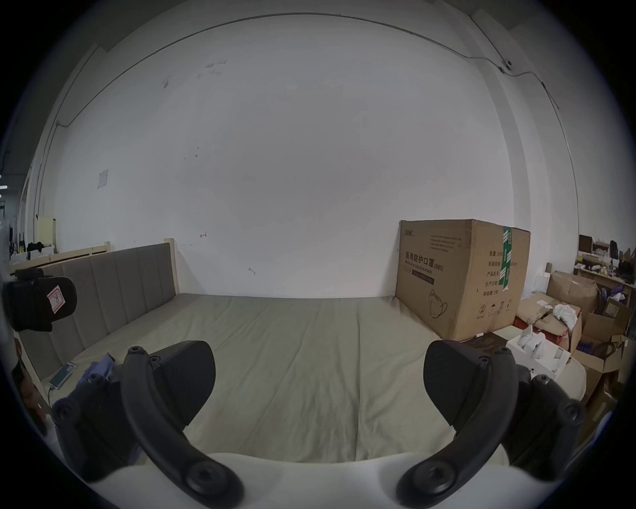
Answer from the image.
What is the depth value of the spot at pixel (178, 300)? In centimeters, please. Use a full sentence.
The range from the camera to the spot at pixel (178, 300) is 95 cm.
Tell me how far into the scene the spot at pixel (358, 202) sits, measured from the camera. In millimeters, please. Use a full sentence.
The spot at pixel (358, 202) lies at roughly 1078 mm from the camera.
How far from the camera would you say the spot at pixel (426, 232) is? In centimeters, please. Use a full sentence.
The spot at pixel (426, 232) has a depth from the camera of 83 cm.
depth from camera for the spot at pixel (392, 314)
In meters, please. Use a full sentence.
Looking through the camera, the spot at pixel (392, 314) is about 0.90 m away.
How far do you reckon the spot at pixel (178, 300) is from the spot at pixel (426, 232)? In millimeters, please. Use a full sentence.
As the crow flies, the spot at pixel (178, 300) to the spot at pixel (426, 232) is 1478 mm.
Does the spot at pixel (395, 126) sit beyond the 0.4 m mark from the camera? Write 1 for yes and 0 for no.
1
